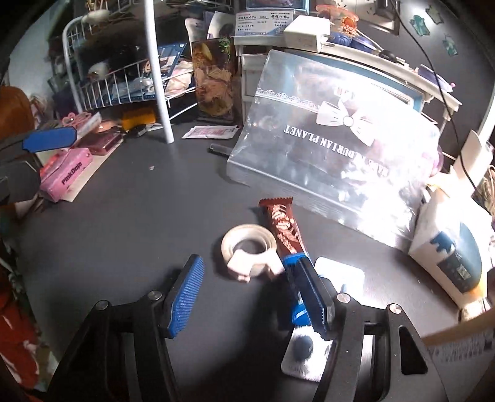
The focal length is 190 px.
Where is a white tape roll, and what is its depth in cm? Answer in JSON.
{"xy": [243, 264], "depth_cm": 12.8}
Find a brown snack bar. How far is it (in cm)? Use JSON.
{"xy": [284, 228], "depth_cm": 14.7}
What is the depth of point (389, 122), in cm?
14.7
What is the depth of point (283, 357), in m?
0.095
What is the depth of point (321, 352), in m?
0.093
